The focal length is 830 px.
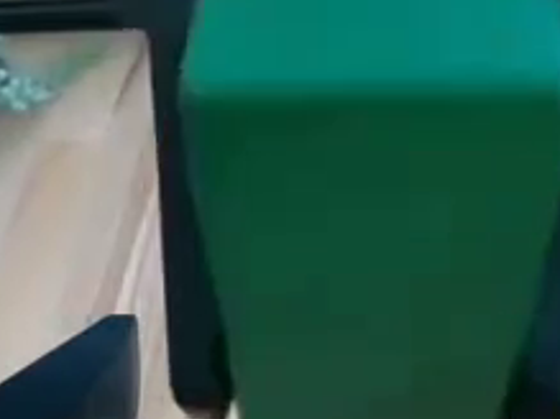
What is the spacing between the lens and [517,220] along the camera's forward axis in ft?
0.211

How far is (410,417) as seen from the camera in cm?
8.3

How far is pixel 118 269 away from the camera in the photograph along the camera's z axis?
19.04 inches

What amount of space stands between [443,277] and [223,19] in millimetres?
28

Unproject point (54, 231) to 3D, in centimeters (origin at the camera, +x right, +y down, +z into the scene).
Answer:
(-13.9, 1.3, 50.9)

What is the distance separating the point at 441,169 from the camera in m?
0.061

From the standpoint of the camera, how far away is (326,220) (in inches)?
2.54

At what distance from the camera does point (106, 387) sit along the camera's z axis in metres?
0.087

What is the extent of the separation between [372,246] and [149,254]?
0.430m

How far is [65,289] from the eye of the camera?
0.482m

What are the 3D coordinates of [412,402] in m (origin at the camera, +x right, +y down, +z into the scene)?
(0.013, 0.019, 0.081)

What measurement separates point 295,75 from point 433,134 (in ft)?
0.035

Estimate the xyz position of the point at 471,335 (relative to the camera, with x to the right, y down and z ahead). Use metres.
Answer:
(0.017, 0.011, 0.074)

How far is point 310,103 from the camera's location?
0.057m

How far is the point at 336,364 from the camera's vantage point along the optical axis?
0.077m

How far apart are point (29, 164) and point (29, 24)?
134 mm
